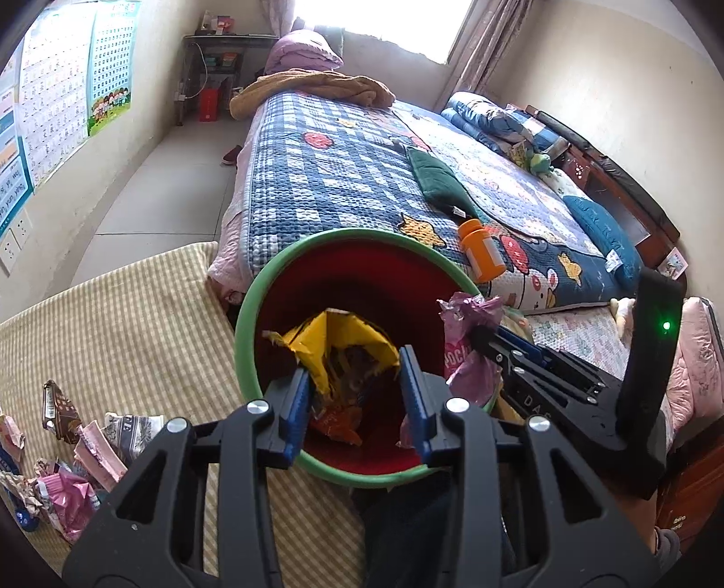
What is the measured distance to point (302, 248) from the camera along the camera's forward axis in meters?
0.240

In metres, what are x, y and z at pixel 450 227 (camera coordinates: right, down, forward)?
(0.181, -0.113, 0.532)

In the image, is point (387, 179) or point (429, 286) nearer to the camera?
point (429, 286)

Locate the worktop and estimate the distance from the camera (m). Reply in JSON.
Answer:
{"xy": [136, 317], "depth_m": 0.254}

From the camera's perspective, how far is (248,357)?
18.2 cm

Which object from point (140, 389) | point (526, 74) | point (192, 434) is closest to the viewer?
point (192, 434)

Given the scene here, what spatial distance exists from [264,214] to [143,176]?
1330 mm

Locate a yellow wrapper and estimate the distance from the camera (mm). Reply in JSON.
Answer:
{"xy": [344, 344], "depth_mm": 117}

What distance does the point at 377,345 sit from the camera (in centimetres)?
11.6

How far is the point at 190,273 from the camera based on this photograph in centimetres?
31.9

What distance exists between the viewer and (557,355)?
0.175 meters

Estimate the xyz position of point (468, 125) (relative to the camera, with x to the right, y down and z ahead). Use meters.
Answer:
(0.752, -1.095, 1.607)

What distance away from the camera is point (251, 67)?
5.414 feet

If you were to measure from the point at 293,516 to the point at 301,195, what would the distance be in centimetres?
42.4

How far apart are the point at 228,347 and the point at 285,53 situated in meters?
1.889

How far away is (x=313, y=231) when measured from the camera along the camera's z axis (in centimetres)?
36.0

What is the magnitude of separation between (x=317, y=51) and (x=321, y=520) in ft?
6.936

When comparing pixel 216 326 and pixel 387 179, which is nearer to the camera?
pixel 216 326

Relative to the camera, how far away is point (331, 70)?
1487 millimetres
